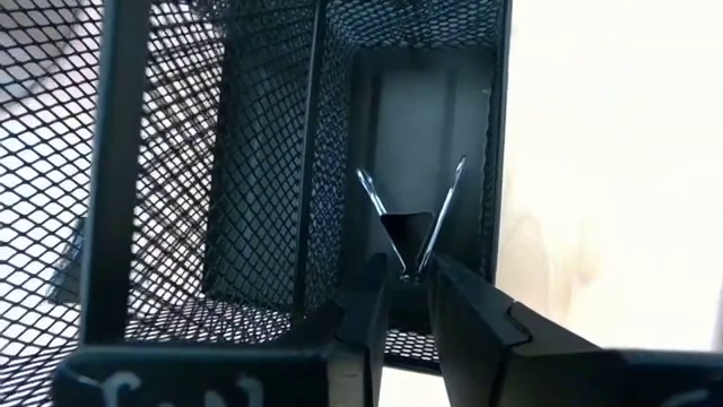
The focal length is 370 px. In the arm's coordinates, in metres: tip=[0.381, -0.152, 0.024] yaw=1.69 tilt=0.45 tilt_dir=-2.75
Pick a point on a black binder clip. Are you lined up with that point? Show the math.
Black binder clip: pixel (407, 231)
Spot straight below the gripper: (401, 264)
Error right in the image ≈ 0.002 m
Error up in the image ≈ 0.013 m
Image right, in the arm's axes = (cos(yaw), sin(yaw)) = (cos(1.69), sin(1.69)) = (-0.119, 0.993)
Image up, in the arm's axes = (-sin(yaw), cos(yaw)) = (-0.993, -0.119)
Move = error right × image right + error up × image up = 0.002 × (-0.119, 0.993) + 0.013 × (-0.993, -0.119) = (-0.013, 0.000) m
New position = tip + move = (0.381, -0.152) + (-0.013, 0.000) = (0.368, -0.152) m
Distance to move = √((-0.013)² + 0.000²) = 0.013 m
Lined up (within 0.02 m)? 0.013 < 0.02, so yes
